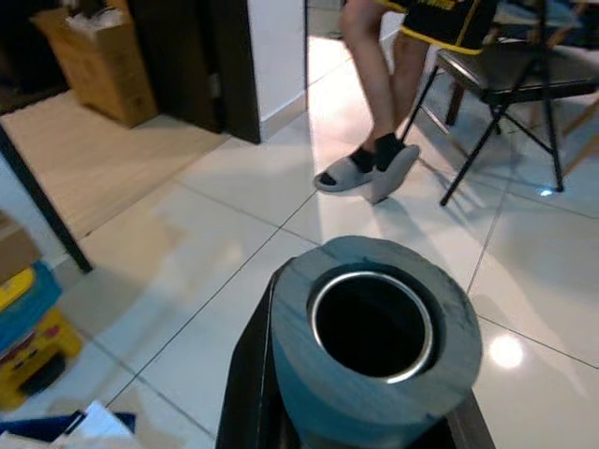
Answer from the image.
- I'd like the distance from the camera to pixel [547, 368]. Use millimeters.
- 882 mm.
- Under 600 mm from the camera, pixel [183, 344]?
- No.
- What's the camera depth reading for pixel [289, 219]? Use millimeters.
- 1264 mm.
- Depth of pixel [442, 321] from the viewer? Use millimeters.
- 62 mm.
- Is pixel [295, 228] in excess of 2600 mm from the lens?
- No.
